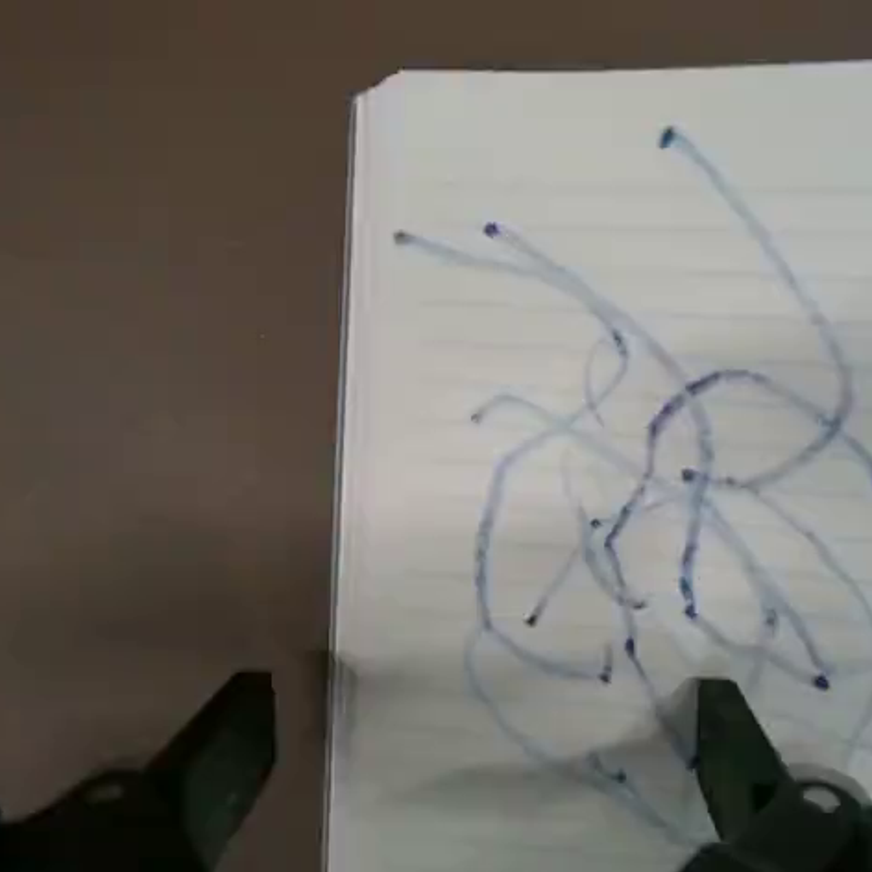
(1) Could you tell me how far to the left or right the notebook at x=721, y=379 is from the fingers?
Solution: right by 4.6cm
